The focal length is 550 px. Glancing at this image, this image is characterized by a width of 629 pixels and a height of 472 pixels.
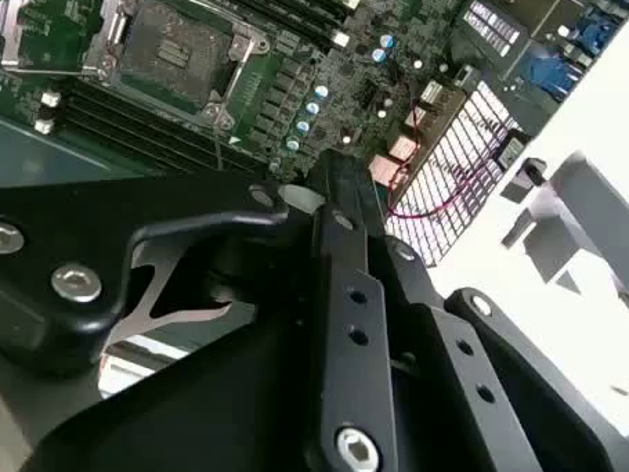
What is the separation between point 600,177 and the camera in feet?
1.22

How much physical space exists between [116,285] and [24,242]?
0.046 ft

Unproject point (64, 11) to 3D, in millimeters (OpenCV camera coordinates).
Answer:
(-151, -135, 321)

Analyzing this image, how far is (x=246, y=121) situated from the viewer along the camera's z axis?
35.7 centimetres

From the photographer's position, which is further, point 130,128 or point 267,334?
point 130,128

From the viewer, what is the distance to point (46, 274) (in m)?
0.07

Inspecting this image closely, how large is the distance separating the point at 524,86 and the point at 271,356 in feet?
0.64

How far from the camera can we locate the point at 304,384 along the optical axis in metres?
0.07

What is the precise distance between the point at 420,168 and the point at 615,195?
0.13m

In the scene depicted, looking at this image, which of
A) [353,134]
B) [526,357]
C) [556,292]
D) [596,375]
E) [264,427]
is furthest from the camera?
[596,375]

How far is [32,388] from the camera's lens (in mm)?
68

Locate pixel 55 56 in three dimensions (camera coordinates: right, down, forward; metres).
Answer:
(-0.163, -0.113, 0.336)

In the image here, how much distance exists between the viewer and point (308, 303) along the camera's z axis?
0.298ft

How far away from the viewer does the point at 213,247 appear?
0.11 m

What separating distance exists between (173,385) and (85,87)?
326mm

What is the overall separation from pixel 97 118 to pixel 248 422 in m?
0.33

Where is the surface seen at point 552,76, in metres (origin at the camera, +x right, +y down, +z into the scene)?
(0.095, -0.063, 0.219)

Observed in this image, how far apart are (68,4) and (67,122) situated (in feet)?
0.25

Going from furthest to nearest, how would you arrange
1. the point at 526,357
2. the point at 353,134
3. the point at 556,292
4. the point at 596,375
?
the point at 596,375 → the point at 556,292 → the point at 353,134 → the point at 526,357

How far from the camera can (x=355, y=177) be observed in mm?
152

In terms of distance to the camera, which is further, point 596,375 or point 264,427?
point 596,375

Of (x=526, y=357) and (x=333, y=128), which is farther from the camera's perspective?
(x=333, y=128)

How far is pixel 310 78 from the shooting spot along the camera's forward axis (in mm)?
342
